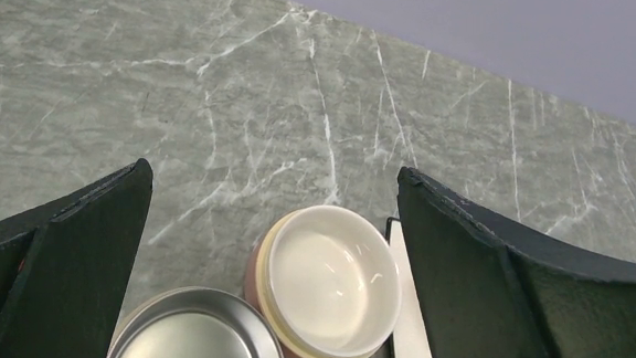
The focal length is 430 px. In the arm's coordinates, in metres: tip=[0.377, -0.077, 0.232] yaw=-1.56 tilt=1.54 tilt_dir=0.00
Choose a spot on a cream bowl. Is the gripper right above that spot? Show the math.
Cream bowl: at (331, 277)
Where the gripper would land: (176, 299)
Error right in the image ~ 0.126 m
Error up in the image ~ 0.041 m
Image right, in the arm's axes = (cos(yaw), sin(yaw)) = (cos(-1.56), sin(-1.56)) = (0.011, -1.000)
Image up, in the arm's axes = (-sin(yaw), cos(yaw)) = (1.000, 0.011)
Move = error right * image right + error up * image up = 0.126 * (0.011, -1.000) + 0.041 * (1.000, 0.011) = (0.042, -0.126) m
Target = tip + move = (0.377, -0.077) + (0.042, -0.126) = (0.419, -0.203) m
Length of the move = sqrt(0.042**2 + (-0.126)**2) = 0.133 m
Lined up (within 0.02 m)? 0.133 >= 0.02, so no
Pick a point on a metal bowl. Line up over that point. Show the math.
Metal bowl: at (192, 336)
Where the gripper would land: (176, 299)
Error right in the image ~ 0.020 m
Error up in the image ~ -0.013 m
Image right, in the arm's axes = (cos(yaw), sin(yaw)) = (cos(-1.56), sin(-1.56)) = (0.011, -1.000)
Image up, in the arm's axes = (-sin(yaw), cos(yaw)) = (1.000, 0.011)
Move = error right * image right + error up * image up = 0.020 * (0.011, -1.000) + (-0.013) * (1.000, 0.011) = (-0.013, -0.020) m
Target = tip + move = (0.377, -0.077) + (-0.013, -0.020) = (0.364, -0.097) m
Length of the move = sqrt((-0.013)**2 + (-0.020)**2) = 0.024 m
Lined up to begin with (within 0.02 m)? 0.024 >= 0.02, so no
